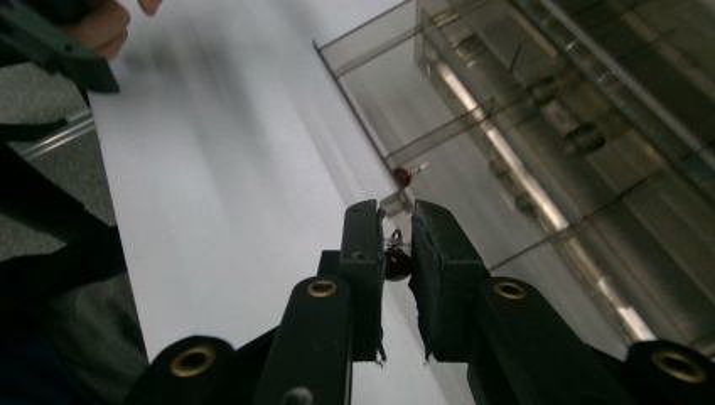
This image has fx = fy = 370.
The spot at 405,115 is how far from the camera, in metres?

0.254 m, roughly.

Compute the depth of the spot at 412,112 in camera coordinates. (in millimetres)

Maybe 254 mm.

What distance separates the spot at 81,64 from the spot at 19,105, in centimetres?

Somewhere around 159.4 cm.

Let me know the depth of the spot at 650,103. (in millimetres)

Maybe 118 mm.

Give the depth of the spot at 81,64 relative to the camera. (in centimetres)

About 15.0 cm.

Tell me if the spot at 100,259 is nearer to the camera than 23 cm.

No

